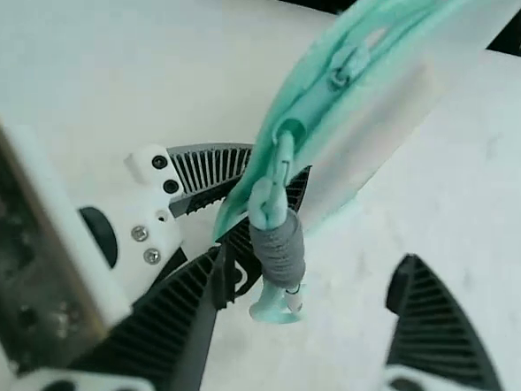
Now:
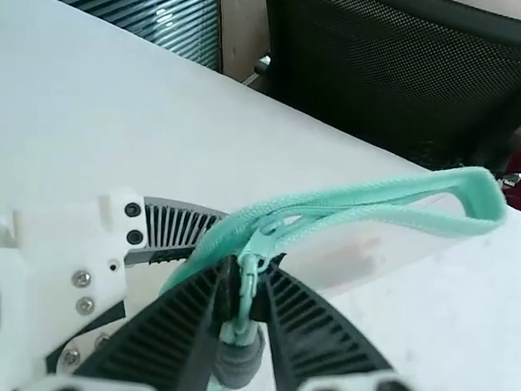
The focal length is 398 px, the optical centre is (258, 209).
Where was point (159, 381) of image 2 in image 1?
on the gripper
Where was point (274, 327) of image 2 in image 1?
on the gripper
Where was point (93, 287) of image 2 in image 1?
moved
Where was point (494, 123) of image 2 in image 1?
out of view
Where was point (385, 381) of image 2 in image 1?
on the gripper
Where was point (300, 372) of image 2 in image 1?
on the gripper
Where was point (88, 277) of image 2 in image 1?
moved
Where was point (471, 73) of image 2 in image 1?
out of view
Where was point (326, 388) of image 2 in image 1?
on the gripper
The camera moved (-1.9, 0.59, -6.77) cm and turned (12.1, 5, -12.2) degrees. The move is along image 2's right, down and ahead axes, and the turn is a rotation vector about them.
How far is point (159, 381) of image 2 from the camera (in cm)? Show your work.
Match in image 1: it moves with the camera, so can't triangulate
Depth by eye ≈ 8.0 cm
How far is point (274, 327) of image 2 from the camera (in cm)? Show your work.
Match in image 1: it moves with the camera, so can't triangulate
Depth by eye ≈ 9.7 cm
